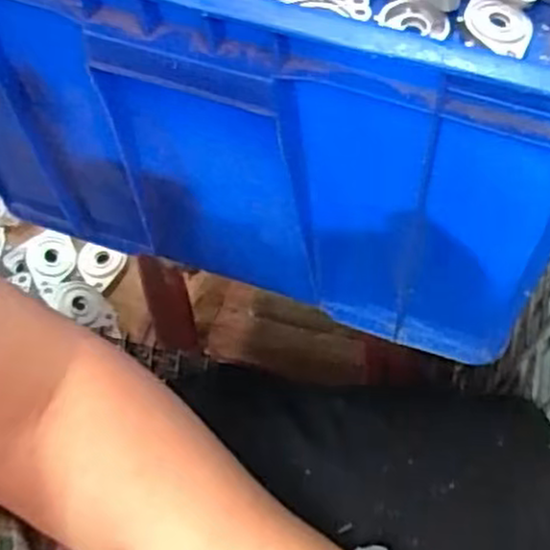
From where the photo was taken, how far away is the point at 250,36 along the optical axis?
1.061 feet

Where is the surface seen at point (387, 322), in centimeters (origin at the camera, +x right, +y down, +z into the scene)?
(8.0, 3.0, 52.5)

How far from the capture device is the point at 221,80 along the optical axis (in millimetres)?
338

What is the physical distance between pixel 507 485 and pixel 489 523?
0.03m

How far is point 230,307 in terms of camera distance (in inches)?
41.86

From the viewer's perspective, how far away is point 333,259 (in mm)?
485

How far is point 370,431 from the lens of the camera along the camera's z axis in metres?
0.48

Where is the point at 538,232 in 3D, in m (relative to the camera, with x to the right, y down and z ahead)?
(0.137, -0.023, 0.371)

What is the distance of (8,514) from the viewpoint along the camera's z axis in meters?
0.41

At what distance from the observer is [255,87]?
0.34m

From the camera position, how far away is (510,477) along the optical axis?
1.578ft

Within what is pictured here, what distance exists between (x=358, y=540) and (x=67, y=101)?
0.30 meters

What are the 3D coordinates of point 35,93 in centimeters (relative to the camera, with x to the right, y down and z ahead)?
(-13.9, -10.9, 43.6)

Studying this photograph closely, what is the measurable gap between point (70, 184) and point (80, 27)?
19.9 cm

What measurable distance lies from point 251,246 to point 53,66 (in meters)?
0.18

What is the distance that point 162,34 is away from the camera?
0.34 metres
